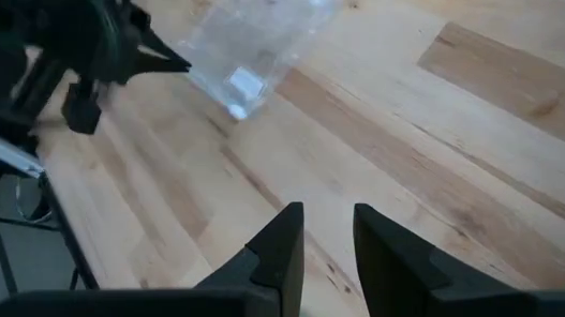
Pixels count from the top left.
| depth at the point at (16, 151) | 56.5 centimeters |
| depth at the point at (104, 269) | 42.7 centimeters |
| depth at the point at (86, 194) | 48.4 centimeters |
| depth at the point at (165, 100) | 44.1 centimeters |
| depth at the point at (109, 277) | 41.8 centimeters |
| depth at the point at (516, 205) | 22.2 centimeters |
